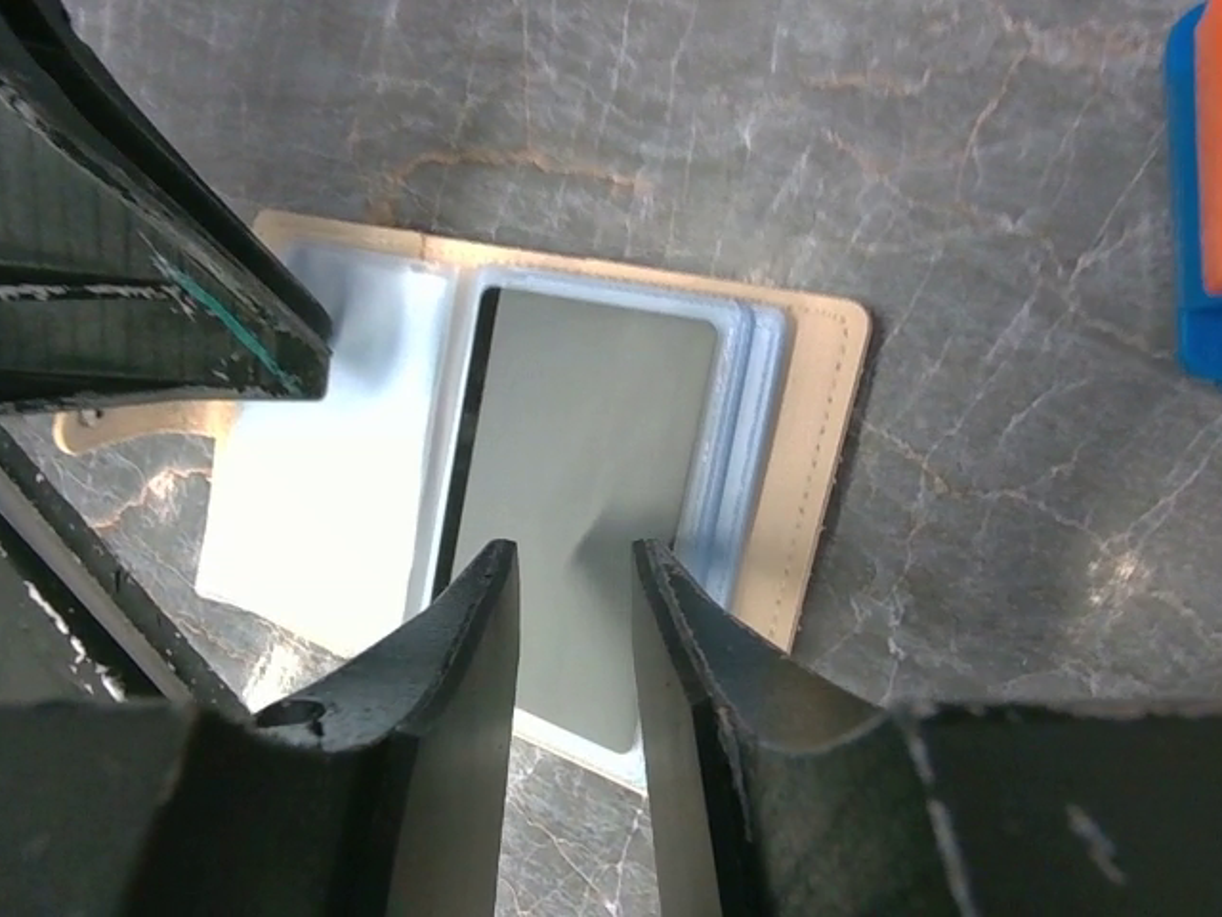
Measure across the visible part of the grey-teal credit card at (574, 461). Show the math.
Physical span ≈ 8.5 cm
Edges: (522, 708), (608, 306)
Span in the image = √((608 − 522)² + (708 − 306)²) = 411 px
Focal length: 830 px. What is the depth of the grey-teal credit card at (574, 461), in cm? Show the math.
Depth = focal length × physical span ÷ span in the image = 830 × 8.5 ÷ 411 = 17.2 cm
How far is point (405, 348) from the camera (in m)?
0.184
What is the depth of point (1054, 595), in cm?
13.6
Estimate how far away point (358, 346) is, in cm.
19.1
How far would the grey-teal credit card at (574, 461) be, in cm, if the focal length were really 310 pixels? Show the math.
Depth = focal length × physical span ÷ span in the image = 310 × 8.5 ÷ 411 = 6.4 cm
